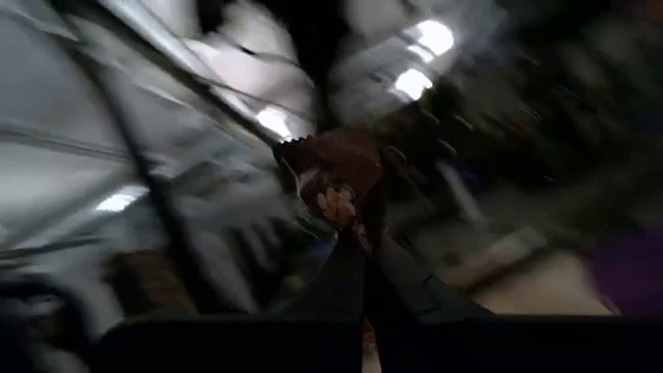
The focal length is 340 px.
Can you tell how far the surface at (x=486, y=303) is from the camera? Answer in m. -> 0.682 metres
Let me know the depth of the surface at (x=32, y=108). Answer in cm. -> 206.4 centimetres
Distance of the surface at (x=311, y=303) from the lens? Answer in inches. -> 2.5 inches
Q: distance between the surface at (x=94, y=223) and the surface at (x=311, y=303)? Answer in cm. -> 359.2 centimetres
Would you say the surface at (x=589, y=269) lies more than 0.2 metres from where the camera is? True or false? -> True
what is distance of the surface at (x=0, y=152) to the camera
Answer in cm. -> 219.5 centimetres
